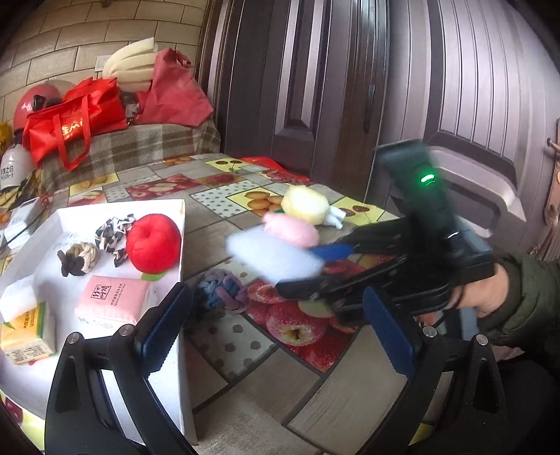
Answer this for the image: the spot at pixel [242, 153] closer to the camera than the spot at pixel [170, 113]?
No

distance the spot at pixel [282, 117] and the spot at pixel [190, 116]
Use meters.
0.390 m

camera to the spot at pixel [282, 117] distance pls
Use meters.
0.840 m

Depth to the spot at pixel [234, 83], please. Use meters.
0.743 m

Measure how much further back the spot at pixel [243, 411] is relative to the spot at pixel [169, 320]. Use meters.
0.029 m

